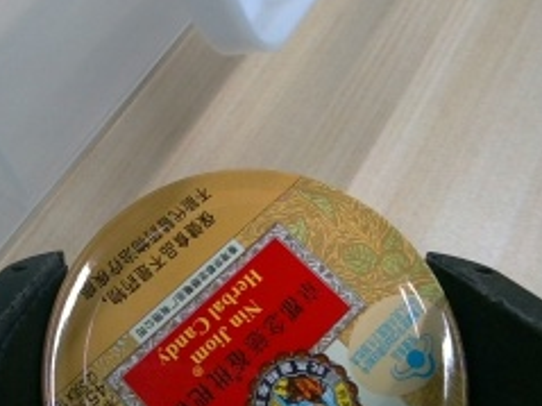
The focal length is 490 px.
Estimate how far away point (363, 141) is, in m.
0.133
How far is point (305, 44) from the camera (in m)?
0.144
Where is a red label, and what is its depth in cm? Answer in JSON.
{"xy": [275, 307], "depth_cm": 7.8}
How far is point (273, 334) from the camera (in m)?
0.077
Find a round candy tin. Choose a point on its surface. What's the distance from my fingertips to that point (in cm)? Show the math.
Where the fingertips would meet: at (241, 284), depth ≈ 11.4 cm
Round candy tin: at (257, 395), depth ≈ 7.4 cm
Forward = object depth - fingertip depth = 7.4 - 11.4 = -4.0 cm
Right of the fingertips ≈ -0.1 cm
Down from the fingertips ≈ 1.4 cm
Distance = √(forward² + right² + down²) = √((-4.0)² + (-0.1)² + 1.4²) = 4.2 cm
